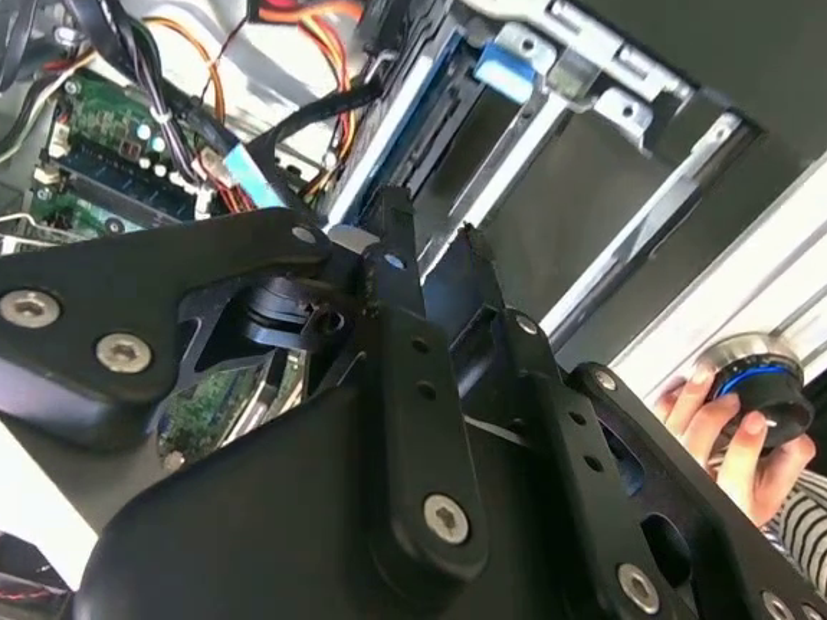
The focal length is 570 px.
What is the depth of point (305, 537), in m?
0.061
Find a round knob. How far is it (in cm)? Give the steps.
Position in the image: (755, 367)
Opposite edges: (740, 335), (772, 446)
Span in pixels = √((772 − 740)² + (446 − 335)²) = 116 px
Physical span ≈ 7.6 cm
Depth = focal length × physical span ÷ span in pixels = 570 × 7.6 ÷ 116 = 37.3 cm
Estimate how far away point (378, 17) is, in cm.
13.2
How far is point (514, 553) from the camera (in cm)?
7.1
